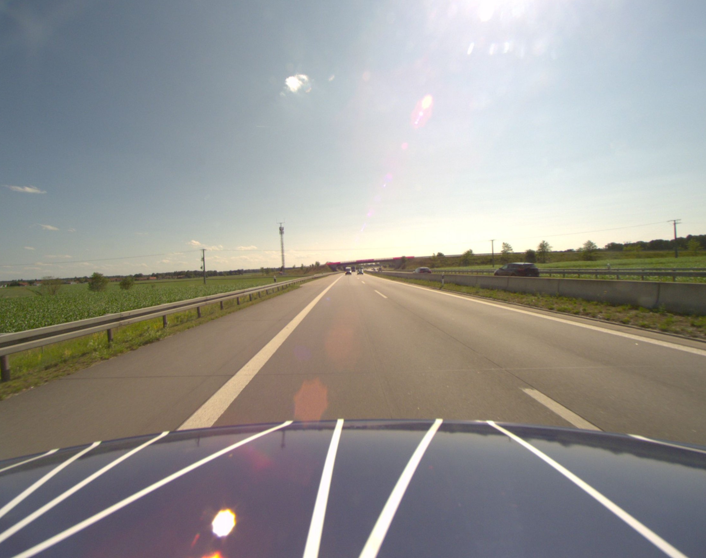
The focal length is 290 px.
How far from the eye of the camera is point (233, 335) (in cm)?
766

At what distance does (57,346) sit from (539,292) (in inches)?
595

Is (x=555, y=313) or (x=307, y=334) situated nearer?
(x=307, y=334)

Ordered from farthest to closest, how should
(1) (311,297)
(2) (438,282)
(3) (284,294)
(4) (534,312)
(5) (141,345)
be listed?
1. (2) (438,282)
2. (3) (284,294)
3. (1) (311,297)
4. (4) (534,312)
5. (5) (141,345)

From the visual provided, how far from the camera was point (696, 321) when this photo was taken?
6.94 metres

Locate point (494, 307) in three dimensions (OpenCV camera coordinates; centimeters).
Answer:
(557, 111, 1178)

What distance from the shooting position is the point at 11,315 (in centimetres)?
2538

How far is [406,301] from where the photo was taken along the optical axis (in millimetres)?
14390

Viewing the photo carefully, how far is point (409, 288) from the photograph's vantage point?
23.1m

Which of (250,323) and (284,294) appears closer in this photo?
(250,323)

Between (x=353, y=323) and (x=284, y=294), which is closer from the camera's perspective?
(x=353, y=323)

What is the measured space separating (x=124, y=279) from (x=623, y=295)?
98308mm

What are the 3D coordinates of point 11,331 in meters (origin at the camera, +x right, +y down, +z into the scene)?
(-21.47, 3.28, 17.45)

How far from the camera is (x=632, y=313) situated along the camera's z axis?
8342 mm

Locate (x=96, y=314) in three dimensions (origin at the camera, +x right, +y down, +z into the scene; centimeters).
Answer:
(-2164, 295, 2367)

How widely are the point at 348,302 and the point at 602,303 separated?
31.5 ft

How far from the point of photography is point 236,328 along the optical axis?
28.3 ft

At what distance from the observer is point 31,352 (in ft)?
14.5

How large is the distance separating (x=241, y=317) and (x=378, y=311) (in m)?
5.21

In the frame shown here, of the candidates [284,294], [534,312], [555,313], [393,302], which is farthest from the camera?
[284,294]

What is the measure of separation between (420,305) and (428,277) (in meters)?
17.1

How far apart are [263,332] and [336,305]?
5.65m

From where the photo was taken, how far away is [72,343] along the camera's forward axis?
16.6 ft
